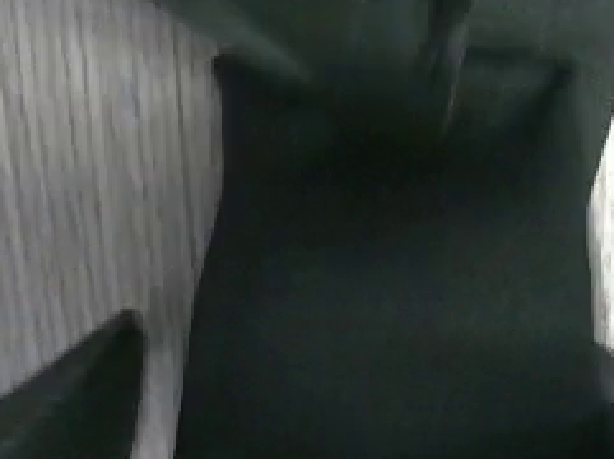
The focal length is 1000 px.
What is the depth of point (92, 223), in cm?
14.7
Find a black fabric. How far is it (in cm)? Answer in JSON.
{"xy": [393, 396], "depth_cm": 11.8}
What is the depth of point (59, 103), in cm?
14.2
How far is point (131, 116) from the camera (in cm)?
14.3
